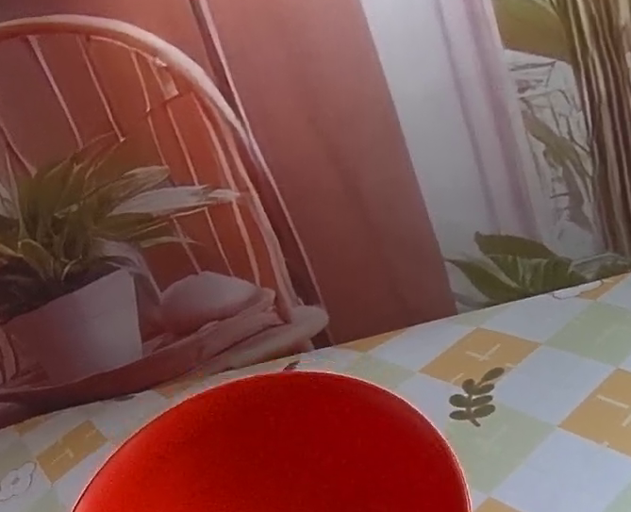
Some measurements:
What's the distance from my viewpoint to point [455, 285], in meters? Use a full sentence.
Along the camera's viewing axis, point [455, 285] is 0.611 meters out.

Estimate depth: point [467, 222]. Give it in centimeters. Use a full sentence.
The camera is separated from point [467, 222] by 58.6 centimeters.

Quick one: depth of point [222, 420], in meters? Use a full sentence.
Point [222, 420] is at a depth of 0.193 meters.

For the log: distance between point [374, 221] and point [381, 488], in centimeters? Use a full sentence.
From point [374, 221] to point [381, 488] it is 43.2 centimeters.

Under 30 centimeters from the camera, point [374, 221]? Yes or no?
no

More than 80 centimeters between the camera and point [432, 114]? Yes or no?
no

